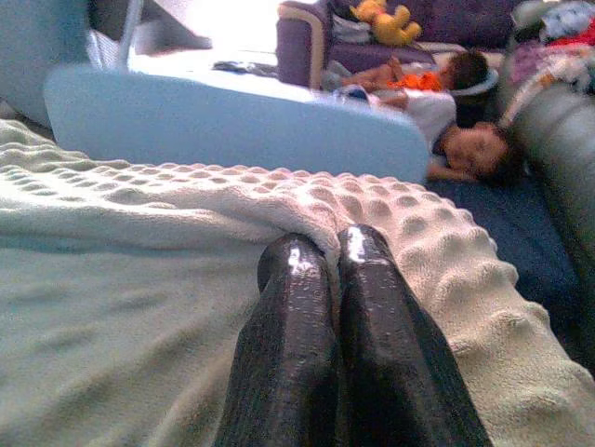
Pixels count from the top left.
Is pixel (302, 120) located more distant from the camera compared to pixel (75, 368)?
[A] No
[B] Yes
B
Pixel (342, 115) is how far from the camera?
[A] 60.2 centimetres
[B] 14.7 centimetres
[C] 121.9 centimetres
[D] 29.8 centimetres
D
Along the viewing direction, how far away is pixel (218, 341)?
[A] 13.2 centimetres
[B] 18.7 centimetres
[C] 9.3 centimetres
C
